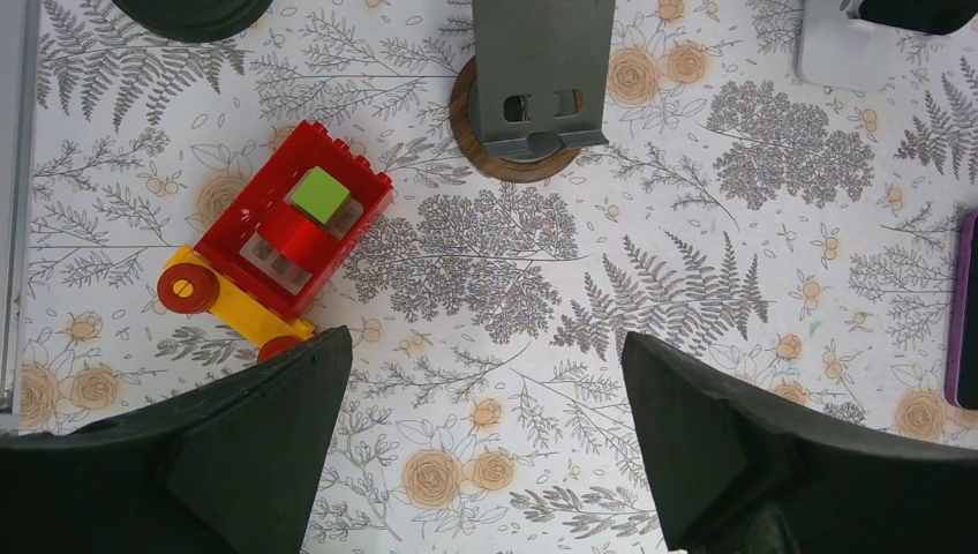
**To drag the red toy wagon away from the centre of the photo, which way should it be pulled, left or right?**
left

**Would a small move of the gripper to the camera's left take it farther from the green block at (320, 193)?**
no

